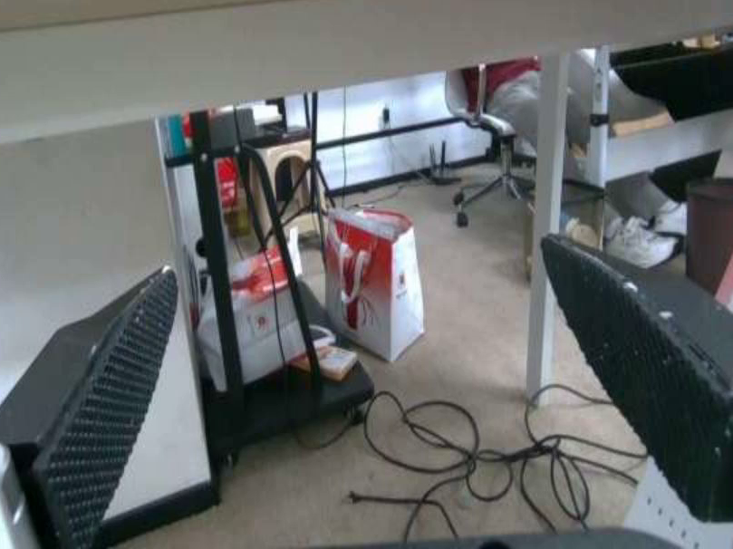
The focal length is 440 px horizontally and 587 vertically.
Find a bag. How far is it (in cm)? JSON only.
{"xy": [372, 269], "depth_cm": 129.8}
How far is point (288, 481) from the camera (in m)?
0.978
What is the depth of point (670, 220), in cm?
163.7
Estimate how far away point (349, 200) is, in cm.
308.2
